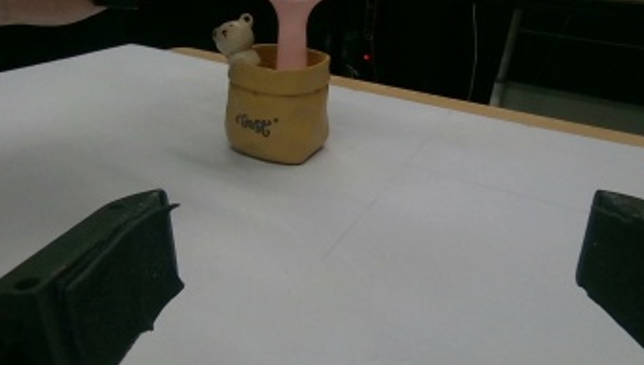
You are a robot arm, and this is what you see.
Relative to the camera, the spot at pixel <555, 37> sits at a depth of 146.1cm.
The photo places the spot at pixel <489, 249> at a depth of 24.1cm.
The spot at pixel <10, 335> is at a depth of 5.6cm.
Seen from the camera, the spot at pixel <160, 160> lies at a depth of 33.4cm.
The depth of the spot at pixel <430, 16> is 167.3cm.
The distance from the camera to the spot at pixel <78, 170> comes out to 31.9cm.
The camera sees the spot at pixel <403, 194> at a depth of 29.4cm.
